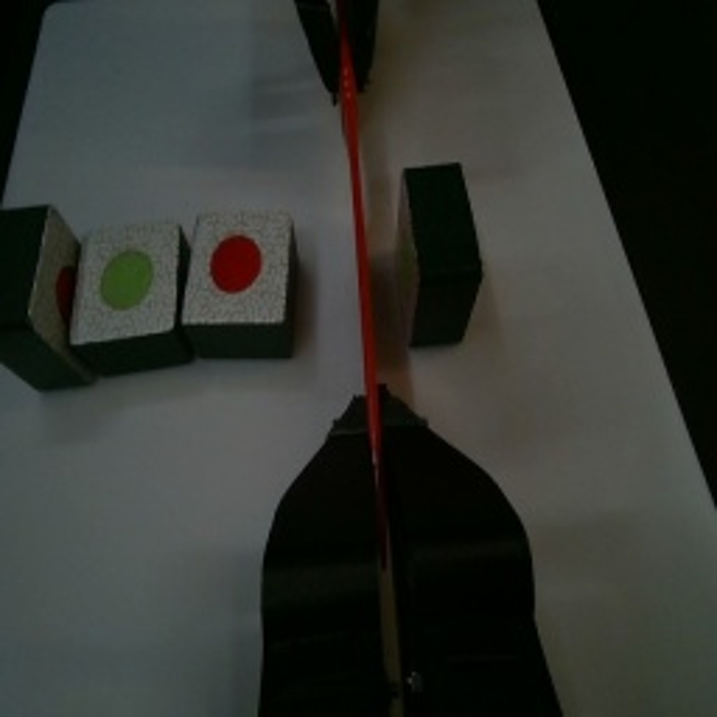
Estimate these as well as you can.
depth to the spot at pixel (219,631) = 13 centimeters.
the spot at pixel (301,261) distance from lens = 17 centimeters.
lens-to-spot at pixel (135,592) distance = 13 centimeters.
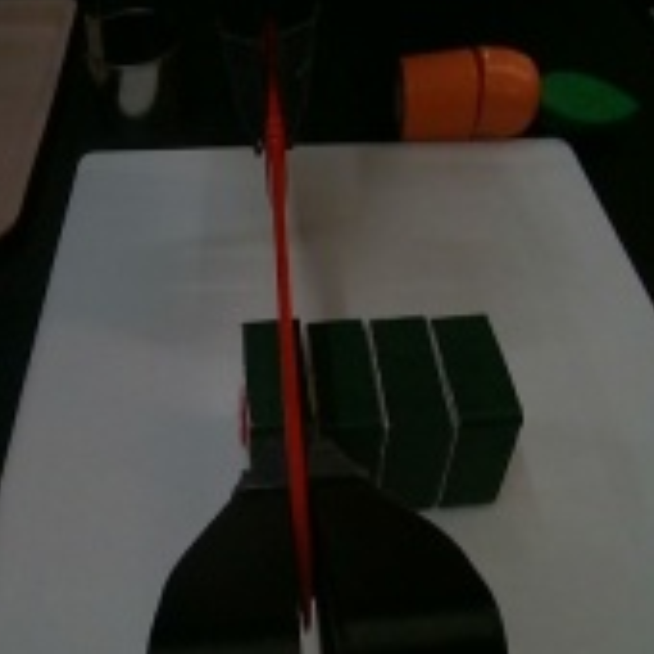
depth to the sushi roll located at (390,405) = 18 centimeters.
the spot at pixel (321,159) distance from lens = 33 centimeters.
lens-to-spot at pixel (28,375) distance = 23 centimeters.
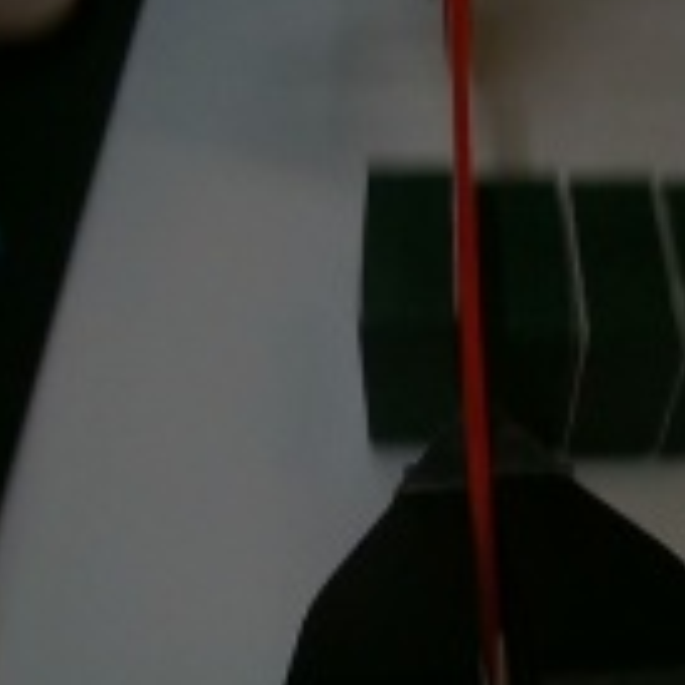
depth to the roll located at (611,314) = 15 centimeters.
the spot at pixel (183,380) distance from lens = 20 centimeters.
lens-to-spot at pixel (632,103) distance = 24 centimeters.
